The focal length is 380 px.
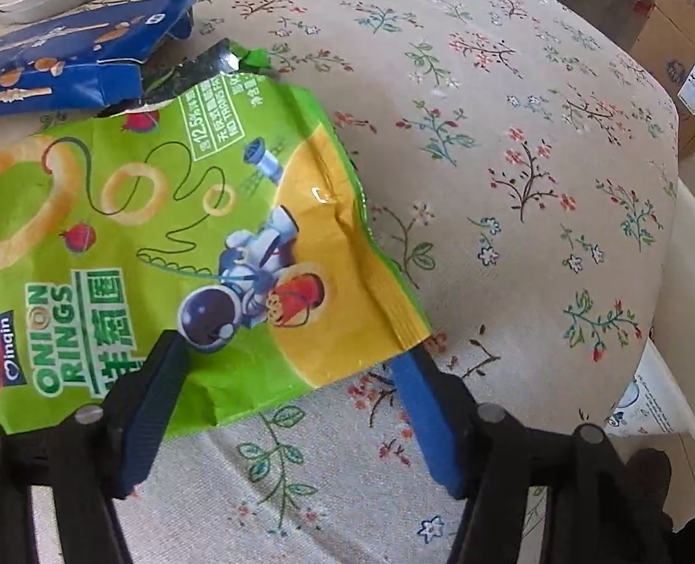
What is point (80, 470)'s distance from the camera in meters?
0.052

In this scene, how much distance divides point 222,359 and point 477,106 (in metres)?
0.175

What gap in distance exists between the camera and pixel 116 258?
0.380 feet

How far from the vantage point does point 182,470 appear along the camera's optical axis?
0.101 m

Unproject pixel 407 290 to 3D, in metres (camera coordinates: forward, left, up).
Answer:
(0.118, -0.019, -0.003)

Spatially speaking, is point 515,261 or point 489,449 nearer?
point 489,449

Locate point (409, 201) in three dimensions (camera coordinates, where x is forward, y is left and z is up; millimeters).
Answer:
(149, -26, 32)

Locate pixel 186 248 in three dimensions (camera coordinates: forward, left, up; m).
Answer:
(0.122, 0.055, 0.011)

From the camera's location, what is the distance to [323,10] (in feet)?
0.660

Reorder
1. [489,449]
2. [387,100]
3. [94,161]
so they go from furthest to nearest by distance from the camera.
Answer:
1. [387,100]
2. [94,161]
3. [489,449]

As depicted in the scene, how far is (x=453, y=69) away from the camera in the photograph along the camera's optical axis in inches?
7.51

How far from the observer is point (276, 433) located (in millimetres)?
111

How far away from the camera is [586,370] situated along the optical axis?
131mm

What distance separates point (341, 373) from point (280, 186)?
2.66 inches

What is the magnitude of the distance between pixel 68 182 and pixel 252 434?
121 mm

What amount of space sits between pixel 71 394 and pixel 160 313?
4.2 centimetres

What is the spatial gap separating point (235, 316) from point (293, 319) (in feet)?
0.061

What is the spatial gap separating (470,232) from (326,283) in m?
0.067

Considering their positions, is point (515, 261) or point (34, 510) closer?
point (34, 510)

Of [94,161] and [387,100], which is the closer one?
[94,161]

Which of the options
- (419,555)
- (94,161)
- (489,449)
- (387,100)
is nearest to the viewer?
(489,449)

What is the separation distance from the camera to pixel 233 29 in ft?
0.598

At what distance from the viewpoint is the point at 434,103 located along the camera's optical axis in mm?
175
